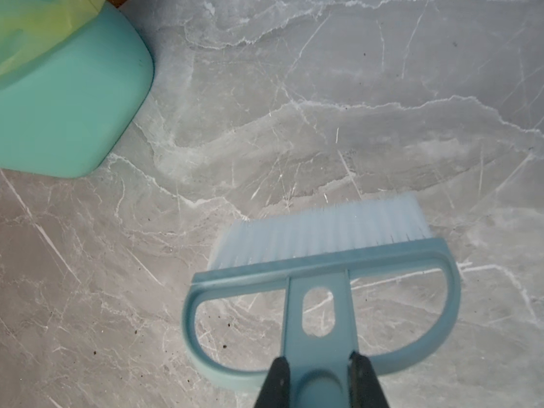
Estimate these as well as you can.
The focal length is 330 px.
Query: The spot at (75, 326) from the spot at (497, 345), distance (meters)? Roughly is fine.
Result: 0.41 metres.
Query: Is the spot at (153, 117) located more distant from the camera compared to the spot at (375, 12)? Write 1 for yes and 0 for no.
Result: 1
Query: Which of these is closer to the viewer: the spot at (497, 345) or the spot at (75, 326)?
Result: The spot at (497, 345).
Query: Distance of the spot at (70, 386) from the lens (meters)? Roughly is fine.
Result: 0.39 metres.
Query: Are the camera and the spot at (456, 202) separated by more than 0.088 metres? Write 1 for yes and 0 for no.
Result: 1
Query: What depth would a depth sensor at the camera report for the spot at (18, 206) (meters)? Roughly is fine.
Result: 0.51 metres.
Query: Distance, the spot at (18, 206) to the spot at (153, 117) (meters)? Roughly is fine.
Result: 0.27 metres.
Query: Distance between the spot at (70, 386) and the spot at (375, 12) please
Use meters. Roughly is fine.
Result: 0.45 metres.
